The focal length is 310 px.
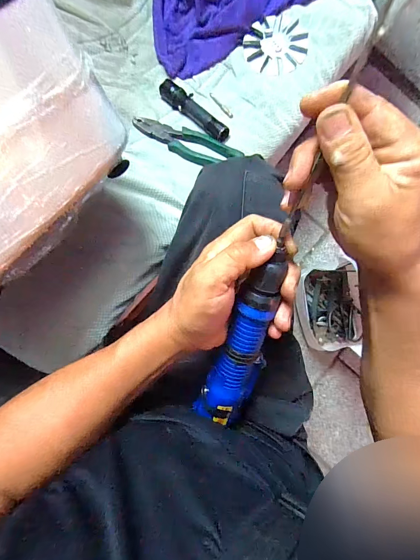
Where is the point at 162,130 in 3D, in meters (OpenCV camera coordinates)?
(-0.080, -0.255, 0.531)

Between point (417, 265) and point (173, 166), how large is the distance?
15.76 inches

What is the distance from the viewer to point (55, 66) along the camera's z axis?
0.248 m

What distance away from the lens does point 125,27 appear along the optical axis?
57.7cm

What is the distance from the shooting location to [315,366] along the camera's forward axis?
885 mm

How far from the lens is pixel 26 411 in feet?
0.914

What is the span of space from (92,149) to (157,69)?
1.262 feet

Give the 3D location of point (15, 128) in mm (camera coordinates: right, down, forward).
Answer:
(-153, -119, 245)

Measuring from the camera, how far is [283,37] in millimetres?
544

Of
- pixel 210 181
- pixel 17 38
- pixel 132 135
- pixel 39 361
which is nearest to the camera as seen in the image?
pixel 17 38

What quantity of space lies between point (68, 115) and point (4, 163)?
6.8cm

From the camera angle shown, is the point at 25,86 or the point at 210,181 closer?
the point at 25,86

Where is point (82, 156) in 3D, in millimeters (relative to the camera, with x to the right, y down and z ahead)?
(-119, -115, 290)

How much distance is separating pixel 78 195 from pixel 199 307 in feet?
0.535

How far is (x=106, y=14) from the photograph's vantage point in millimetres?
556

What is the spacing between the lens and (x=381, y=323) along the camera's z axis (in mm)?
284

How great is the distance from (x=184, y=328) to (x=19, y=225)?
0.555 feet

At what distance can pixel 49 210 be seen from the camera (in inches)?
11.25

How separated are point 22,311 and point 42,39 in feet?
1.078

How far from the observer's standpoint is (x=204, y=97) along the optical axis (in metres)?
0.549

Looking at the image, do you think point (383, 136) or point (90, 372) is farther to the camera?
point (90, 372)

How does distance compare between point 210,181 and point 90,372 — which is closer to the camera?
point 90,372

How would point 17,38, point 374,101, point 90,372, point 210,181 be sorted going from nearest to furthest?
point 374,101 → point 17,38 → point 90,372 → point 210,181
